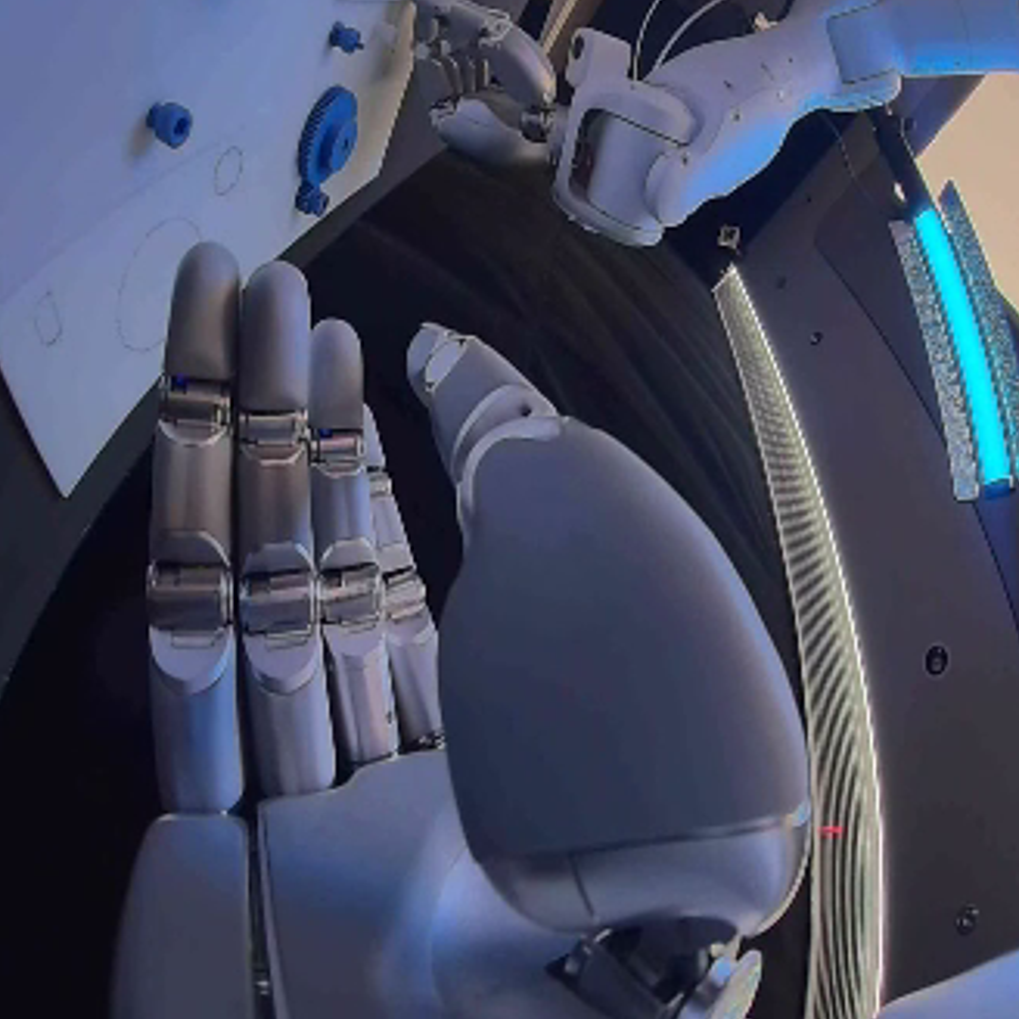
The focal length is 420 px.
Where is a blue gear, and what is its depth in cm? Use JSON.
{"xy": [327, 138], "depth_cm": 23.5}
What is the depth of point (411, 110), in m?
0.398
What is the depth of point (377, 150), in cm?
36.4
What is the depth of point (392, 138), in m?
0.397
